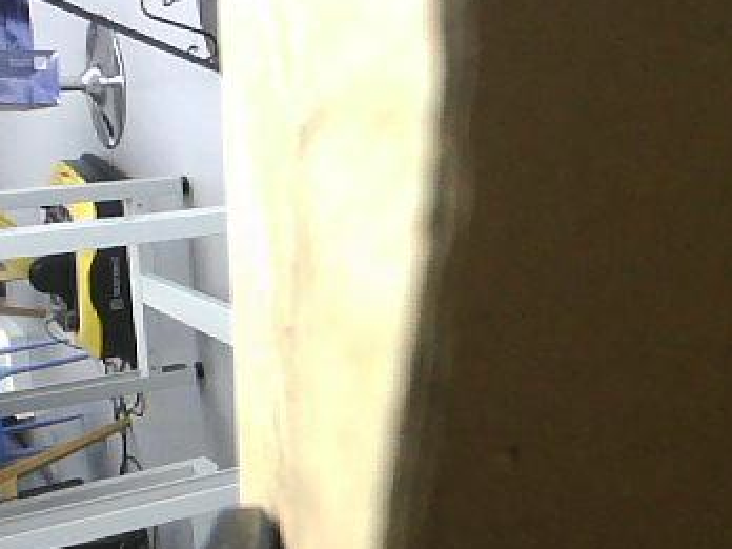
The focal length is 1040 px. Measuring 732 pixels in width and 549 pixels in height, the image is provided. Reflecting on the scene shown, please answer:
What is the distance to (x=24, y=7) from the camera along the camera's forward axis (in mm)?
2257

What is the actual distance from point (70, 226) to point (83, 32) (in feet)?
5.57

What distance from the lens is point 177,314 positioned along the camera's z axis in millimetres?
2859

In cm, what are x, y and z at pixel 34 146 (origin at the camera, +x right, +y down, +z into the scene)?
(-136.3, -53.0, 421.0)

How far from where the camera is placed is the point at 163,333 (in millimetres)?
3268

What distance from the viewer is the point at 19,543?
1.95 meters

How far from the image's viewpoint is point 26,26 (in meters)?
2.25

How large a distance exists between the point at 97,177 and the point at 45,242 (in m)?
1.63

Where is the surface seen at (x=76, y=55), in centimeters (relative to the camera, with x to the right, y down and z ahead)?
(-99.0, -75.1, 352.7)

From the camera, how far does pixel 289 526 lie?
0.343 ft

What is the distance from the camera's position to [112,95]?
3.42 metres

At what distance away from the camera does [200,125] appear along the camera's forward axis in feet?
9.38

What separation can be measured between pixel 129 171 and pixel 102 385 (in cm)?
72.3

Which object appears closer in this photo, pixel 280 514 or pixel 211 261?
pixel 280 514

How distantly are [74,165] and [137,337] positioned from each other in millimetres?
795

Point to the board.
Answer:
(621, 274)
